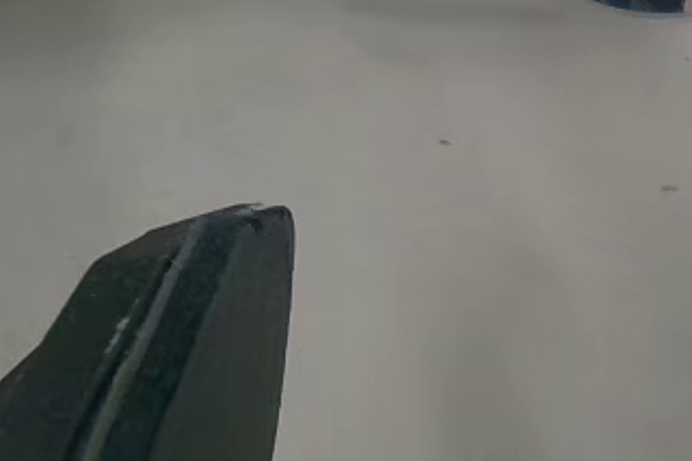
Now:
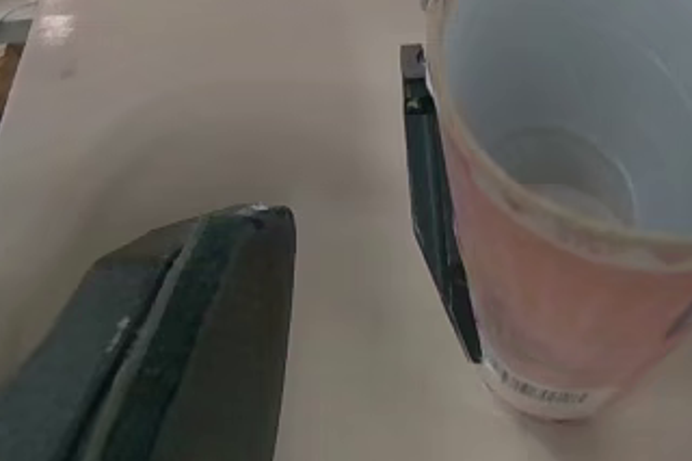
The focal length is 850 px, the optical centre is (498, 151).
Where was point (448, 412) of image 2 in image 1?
[111, 227]
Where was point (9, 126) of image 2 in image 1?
out of view
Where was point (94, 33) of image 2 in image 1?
out of view
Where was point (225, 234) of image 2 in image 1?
on the gripper
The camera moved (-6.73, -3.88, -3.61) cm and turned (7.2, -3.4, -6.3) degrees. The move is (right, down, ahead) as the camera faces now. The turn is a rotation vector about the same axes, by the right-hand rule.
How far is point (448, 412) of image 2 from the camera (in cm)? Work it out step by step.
In image 1: (111, 227)
Lens distortion: small
Corrected for the turn = (111, 227) rotated by (-7.2, 3.4, 6.3) degrees = (153, 293)
Parallax in x = 153 - 448 = -295 px
Pixels from centre = 153 - 498 = -345 px
Depth = (focal length · move right - pixels from centre · move ahead) / parallax = (850 · (-6.73) - (-345) · (-3.61)) / (-295) = (-5720.5 - 1245.45) / (-295) = -6965.95 / (-295) = 23.6 cm
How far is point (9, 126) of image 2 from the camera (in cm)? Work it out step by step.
In image 1: out of view, so can't triangulate
Depth ≈ 34.3 cm
